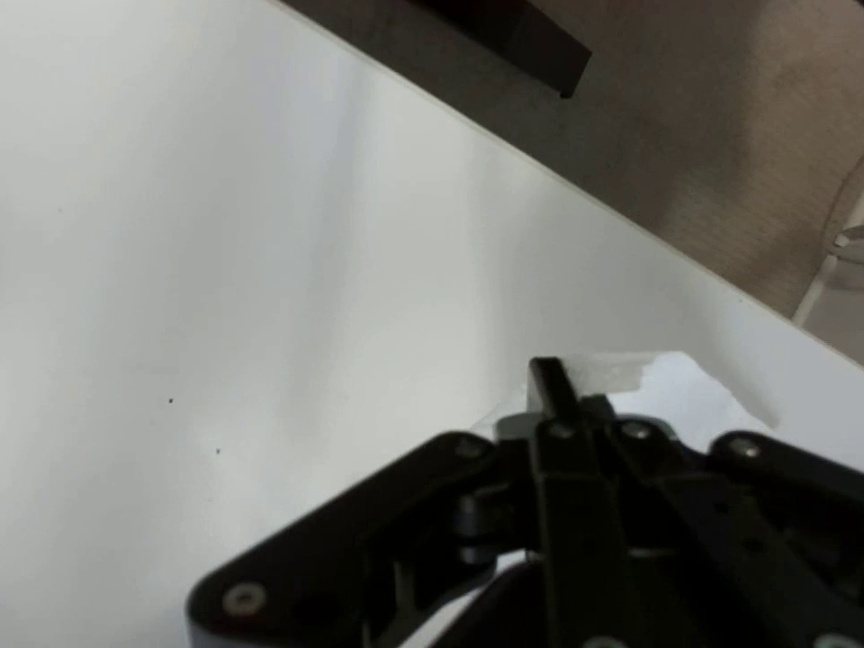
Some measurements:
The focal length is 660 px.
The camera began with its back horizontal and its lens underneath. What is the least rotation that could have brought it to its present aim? 28°
